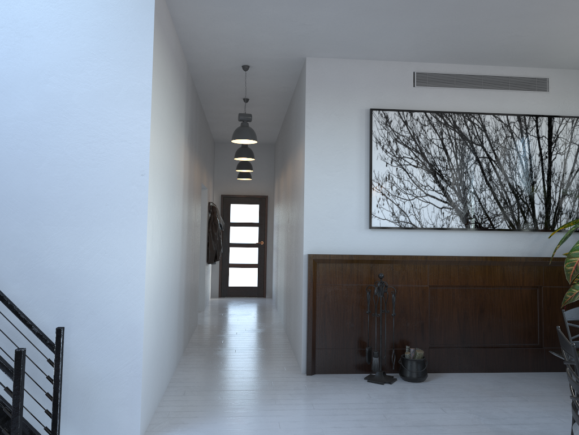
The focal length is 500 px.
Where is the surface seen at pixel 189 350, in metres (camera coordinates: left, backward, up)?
(1.20, -6.01, -1.84)

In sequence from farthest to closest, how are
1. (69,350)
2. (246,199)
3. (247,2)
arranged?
(246,199), (247,2), (69,350)

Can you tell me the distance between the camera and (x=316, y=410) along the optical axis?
13.4ft

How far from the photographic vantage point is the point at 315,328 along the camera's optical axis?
5138 mm

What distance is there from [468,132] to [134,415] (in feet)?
13.8

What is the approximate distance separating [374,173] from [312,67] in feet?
4.26

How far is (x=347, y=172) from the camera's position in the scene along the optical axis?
5313 mm

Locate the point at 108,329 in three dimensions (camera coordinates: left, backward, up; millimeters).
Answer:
(1249, -3453, -908)

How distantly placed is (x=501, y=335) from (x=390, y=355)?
1.24 m

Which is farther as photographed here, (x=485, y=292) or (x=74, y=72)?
(x=485, y=292)

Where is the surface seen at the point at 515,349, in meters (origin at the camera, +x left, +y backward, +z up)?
(-2.41, -5.32, -1.61)

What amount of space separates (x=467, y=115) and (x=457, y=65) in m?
0.57

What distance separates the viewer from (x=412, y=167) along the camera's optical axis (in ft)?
17.5

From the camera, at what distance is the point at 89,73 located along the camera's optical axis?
11.6ft

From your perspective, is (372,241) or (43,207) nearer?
(43,207)

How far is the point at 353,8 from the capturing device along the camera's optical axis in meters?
4.16

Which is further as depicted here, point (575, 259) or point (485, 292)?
point (485, 292)

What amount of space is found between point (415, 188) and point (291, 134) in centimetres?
220

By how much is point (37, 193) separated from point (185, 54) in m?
2.46

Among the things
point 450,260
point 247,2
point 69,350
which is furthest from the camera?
point 450,260

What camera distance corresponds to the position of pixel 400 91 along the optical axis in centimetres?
542

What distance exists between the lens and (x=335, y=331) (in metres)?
5.16

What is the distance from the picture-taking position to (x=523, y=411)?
4.16 m
